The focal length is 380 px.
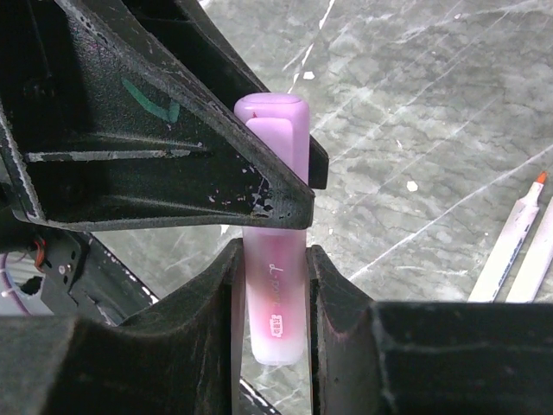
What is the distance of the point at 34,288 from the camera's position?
484 millimetres

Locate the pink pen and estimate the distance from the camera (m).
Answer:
(275, 321), 0.151 m

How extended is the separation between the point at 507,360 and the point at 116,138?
0.108 metres

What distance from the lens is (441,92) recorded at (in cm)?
23.6

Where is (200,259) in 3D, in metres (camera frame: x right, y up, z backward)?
(-0.070, -0.048, -0.351)

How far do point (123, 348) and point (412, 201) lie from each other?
0.774ft

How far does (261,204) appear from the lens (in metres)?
0.114

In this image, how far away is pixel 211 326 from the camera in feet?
0.272

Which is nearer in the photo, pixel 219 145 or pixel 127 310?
pixel 219 145

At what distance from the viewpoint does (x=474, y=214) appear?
0.234m

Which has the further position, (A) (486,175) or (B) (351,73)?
(B) (351,73)

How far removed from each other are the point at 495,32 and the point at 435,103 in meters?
0.052

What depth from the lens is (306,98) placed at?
28.3 cm

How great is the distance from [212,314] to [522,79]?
228 millimetres

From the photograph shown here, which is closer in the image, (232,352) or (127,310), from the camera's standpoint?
(232,352)

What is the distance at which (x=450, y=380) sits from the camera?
29 mm

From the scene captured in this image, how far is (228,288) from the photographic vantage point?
10.4 cm

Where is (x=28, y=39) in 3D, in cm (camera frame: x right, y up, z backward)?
(-6.3, 4.2, -9.6)
